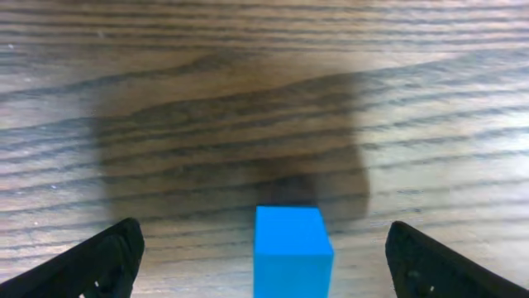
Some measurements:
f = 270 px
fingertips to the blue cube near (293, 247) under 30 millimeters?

Yes.

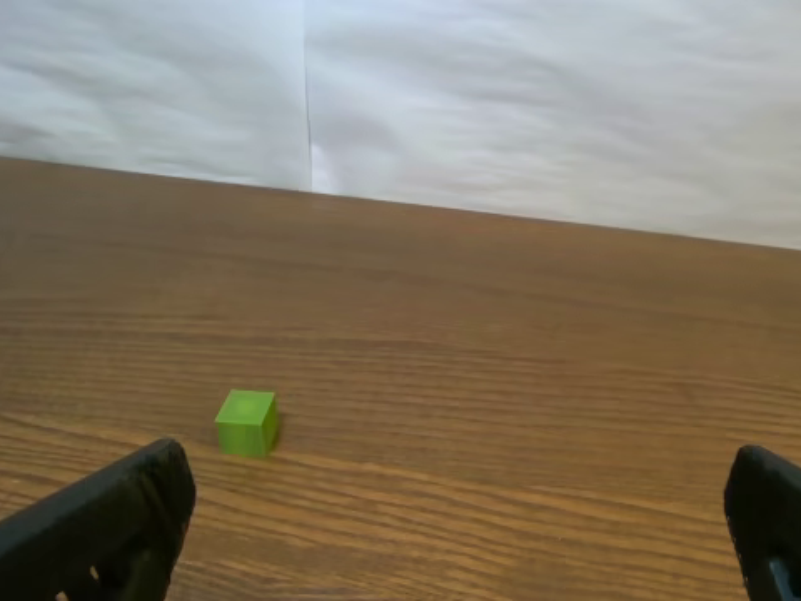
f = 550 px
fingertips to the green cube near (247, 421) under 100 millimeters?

No.

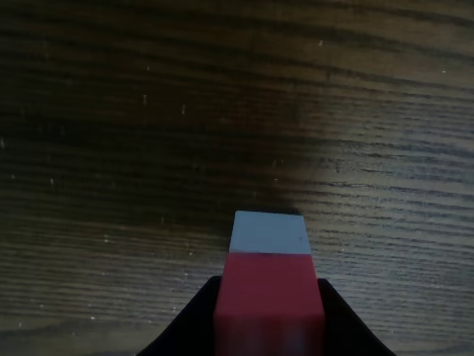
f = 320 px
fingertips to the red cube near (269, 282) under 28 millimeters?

Yes.

